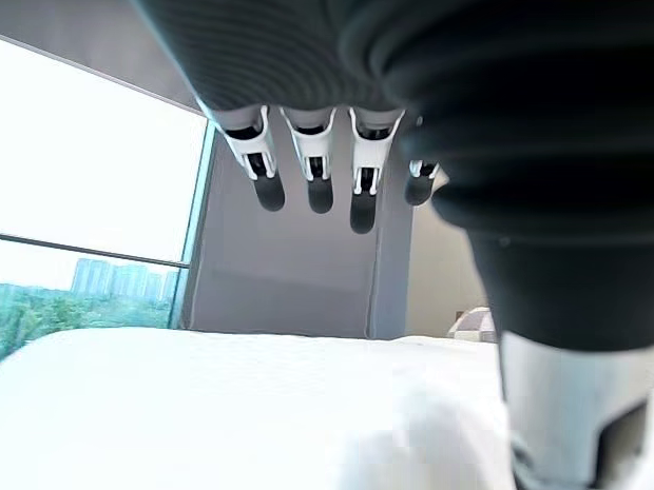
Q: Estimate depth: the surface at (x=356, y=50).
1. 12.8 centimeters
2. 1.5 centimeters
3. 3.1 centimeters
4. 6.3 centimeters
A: 4. 6.3 centimeters
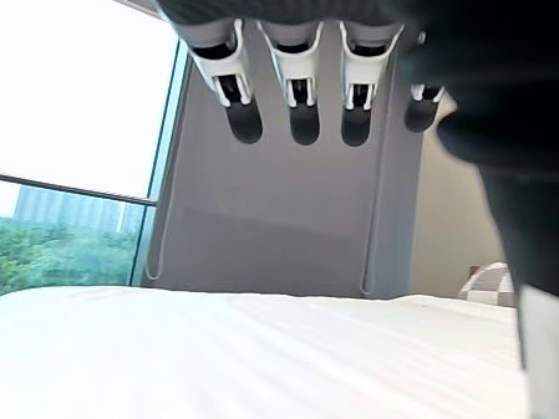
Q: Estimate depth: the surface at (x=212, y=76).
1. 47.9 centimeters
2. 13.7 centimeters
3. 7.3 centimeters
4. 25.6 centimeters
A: 2. 13.7 centimeters
